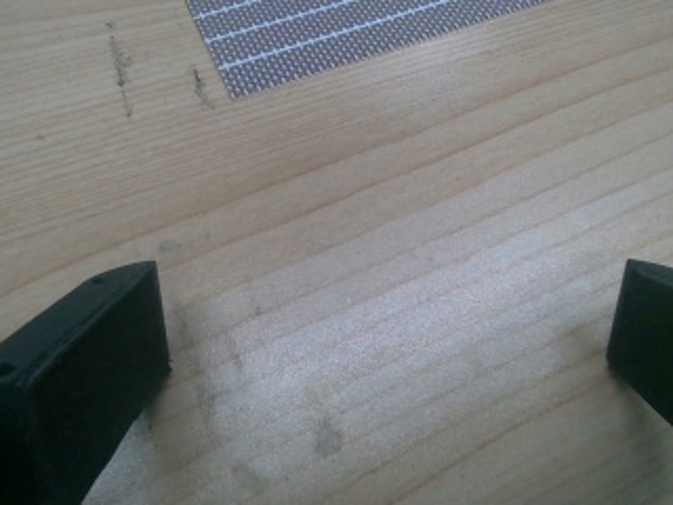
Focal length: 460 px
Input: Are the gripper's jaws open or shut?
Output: Open
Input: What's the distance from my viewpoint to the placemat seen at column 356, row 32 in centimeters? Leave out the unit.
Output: 14.1
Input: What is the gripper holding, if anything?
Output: Nothing
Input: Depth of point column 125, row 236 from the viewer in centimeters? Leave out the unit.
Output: 11.2
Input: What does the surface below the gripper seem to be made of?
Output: It seems to be made of light-coloured wood.
